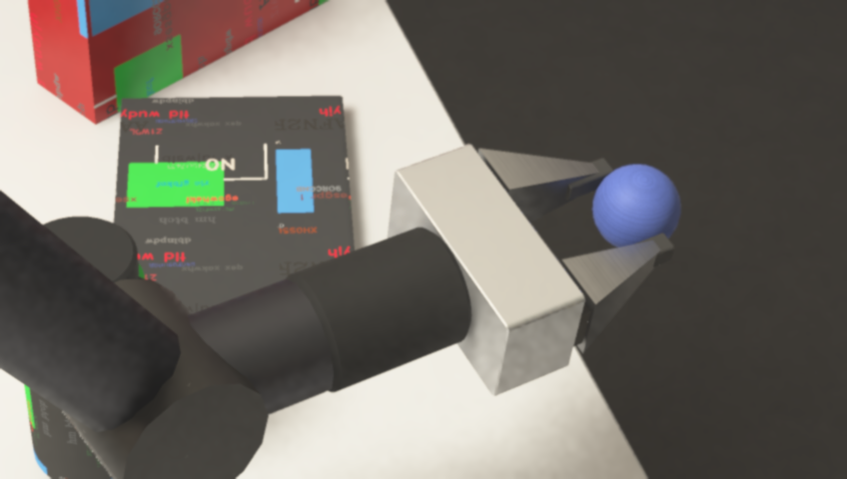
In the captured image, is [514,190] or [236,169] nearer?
[514,190]

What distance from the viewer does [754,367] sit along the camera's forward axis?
224.7 centimetres

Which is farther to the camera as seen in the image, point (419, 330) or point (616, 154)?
point (616, 154)

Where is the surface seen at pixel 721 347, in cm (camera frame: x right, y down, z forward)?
(35.9, 13.0, 227.0)

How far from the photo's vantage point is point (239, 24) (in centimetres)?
122.0

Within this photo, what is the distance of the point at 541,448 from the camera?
3.215ft

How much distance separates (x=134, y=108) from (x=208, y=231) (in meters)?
0.125

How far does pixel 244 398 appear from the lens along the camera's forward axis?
2.458ft

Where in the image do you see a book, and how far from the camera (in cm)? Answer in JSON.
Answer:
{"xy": [233, 191], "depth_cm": 110.3}

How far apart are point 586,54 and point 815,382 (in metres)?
0.687

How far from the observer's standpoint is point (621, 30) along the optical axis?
276.0 cm

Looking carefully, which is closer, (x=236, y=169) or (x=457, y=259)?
(x=457, y=259)

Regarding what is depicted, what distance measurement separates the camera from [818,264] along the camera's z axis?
2.390 metres

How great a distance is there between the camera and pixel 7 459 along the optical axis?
95.9cm

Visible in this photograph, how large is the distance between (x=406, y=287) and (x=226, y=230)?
30.8 cm

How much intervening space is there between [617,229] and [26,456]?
13.07 inches

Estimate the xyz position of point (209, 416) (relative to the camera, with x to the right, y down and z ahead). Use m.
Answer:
(-0.084, 0.070, 0.743)

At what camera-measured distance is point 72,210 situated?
1106 millimetres
